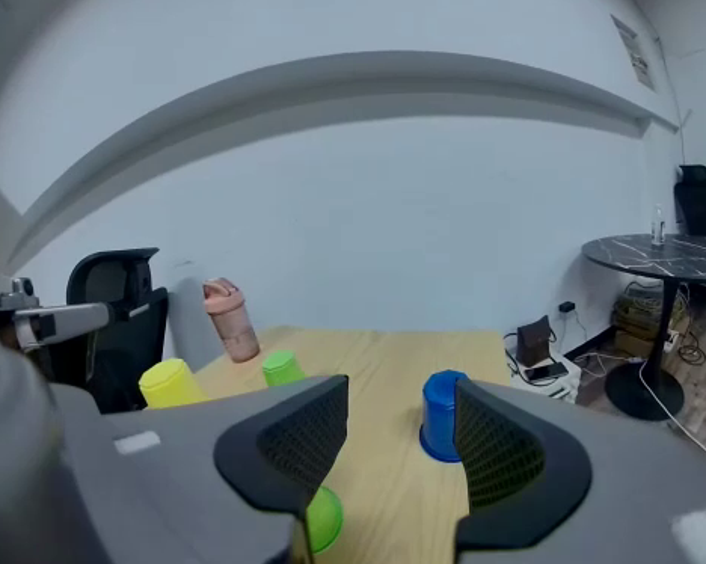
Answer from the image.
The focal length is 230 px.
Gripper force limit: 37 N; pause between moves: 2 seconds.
what depth is the blue cup at 441,413 at about 0.176 metres
depth check: point 545,248 vs point 391,441, which is farther point 545,248
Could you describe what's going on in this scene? A two-fingered gripper reaches over a light wooden table holding several brightly coloured plastic items and a bottle. Behind it is a plain pale wall, with a dark office chair on the left. On the right, a round dark table stands near some cables and boxes on the floor.
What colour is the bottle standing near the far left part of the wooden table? Pink
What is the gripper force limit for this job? The gripper force limit is 37 N.
Estimate the real-world distance between point 611,297 and the blue cup at 441,413. about 1.578 metres
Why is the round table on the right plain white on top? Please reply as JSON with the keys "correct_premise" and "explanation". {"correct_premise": false, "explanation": "The round table's top isn't plain white; it is dark with pale, marble-like veins."}
